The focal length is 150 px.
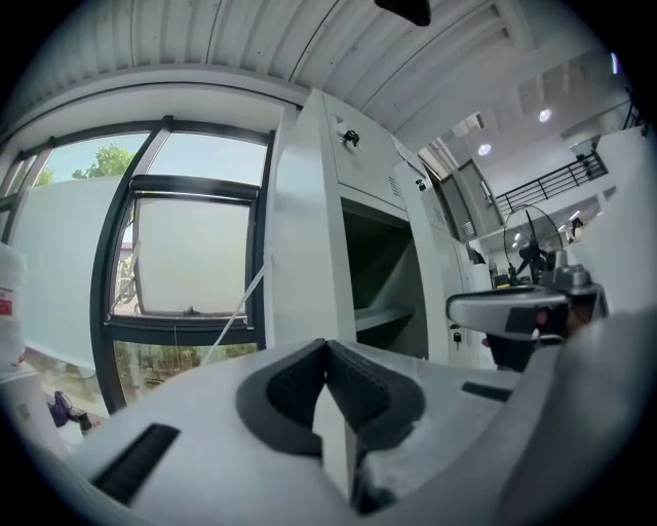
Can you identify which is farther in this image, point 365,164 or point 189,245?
point 189,245

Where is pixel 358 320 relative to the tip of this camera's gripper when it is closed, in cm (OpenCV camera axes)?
(4.7, 4.6, 14.9)

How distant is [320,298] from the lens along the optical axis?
23.1 centimetres

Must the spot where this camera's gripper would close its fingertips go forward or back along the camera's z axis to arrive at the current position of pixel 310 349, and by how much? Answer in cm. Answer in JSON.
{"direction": "back", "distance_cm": 1.9}

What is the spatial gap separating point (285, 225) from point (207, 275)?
0.678 metres

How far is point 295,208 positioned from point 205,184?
835mm

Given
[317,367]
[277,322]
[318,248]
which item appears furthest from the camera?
[277,322]

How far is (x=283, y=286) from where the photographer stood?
41.7 centimetres

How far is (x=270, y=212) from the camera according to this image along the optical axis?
0.753m

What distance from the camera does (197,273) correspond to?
73.7 centimetres

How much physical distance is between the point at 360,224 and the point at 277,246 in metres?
0.287

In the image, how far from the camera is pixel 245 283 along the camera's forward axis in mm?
843

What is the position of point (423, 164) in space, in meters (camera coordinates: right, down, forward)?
(0.509, -0.522, 0.662)

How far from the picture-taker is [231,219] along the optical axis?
874 millimetres

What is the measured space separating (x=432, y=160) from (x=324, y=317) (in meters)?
5.577

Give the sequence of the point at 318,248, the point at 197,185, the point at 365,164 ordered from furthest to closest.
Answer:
the point at 197,185 > the point at 365,164 > the point at 318,248

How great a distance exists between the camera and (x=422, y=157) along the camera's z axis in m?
3.495

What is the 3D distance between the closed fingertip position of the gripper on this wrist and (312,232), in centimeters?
19.3

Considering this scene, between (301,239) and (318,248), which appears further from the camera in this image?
(301,239)

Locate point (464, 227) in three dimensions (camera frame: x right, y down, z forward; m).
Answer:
(0.738, -0.192, 0.663)

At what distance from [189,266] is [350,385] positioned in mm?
1039

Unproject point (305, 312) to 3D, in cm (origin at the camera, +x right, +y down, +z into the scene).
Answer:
(-4.1, 9.3, 28.0)

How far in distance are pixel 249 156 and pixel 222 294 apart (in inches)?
40.72

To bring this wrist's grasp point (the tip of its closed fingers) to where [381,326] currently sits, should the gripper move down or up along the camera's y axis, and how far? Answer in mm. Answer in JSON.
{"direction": "down", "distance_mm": 154}

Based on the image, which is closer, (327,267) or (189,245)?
(327,267)

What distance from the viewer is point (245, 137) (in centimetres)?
98.2

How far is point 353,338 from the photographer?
0.196 metres
